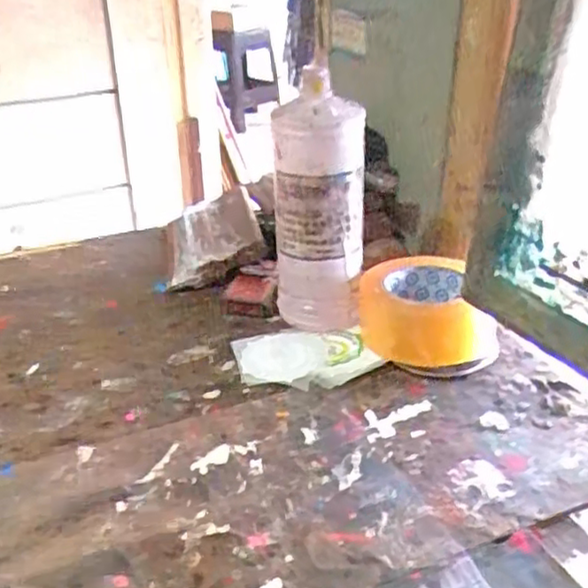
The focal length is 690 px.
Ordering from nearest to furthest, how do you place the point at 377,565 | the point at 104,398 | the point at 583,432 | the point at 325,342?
1. the point at 377,565
2. the point at 583,432
3. the point at 104,398
4. the point at 325,342

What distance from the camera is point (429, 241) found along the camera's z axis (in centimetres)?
75.4

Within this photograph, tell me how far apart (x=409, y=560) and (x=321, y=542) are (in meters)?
0.057

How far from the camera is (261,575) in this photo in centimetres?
42.3

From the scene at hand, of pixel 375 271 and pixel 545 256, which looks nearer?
pixel 545 256

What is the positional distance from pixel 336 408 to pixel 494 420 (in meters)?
0.124

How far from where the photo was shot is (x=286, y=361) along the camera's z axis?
0.617m

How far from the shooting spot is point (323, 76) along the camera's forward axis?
562mm

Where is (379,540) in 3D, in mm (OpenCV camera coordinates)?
(55, 158, 441)

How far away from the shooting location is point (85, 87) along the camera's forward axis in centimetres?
141.6

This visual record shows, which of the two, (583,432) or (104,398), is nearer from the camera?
(583,432)

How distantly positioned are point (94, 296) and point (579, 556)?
1.701ft

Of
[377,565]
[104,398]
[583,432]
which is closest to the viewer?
[377,565]

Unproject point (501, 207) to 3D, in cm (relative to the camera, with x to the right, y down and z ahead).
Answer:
(15.2, -6.3, 50.4)

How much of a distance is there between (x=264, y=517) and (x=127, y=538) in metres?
0.089

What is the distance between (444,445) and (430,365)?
0.308ft

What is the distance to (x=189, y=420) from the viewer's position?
55.1 centimetres

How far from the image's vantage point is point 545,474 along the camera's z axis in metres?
0.488

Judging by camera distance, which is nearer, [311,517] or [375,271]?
[311,517]

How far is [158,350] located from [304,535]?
0.256 metres

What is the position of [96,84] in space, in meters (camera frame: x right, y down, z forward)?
(-0.400, -0.425, 1.422)

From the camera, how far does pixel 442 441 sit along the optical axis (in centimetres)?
52.1

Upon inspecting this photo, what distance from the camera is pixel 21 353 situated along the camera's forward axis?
2.097ft
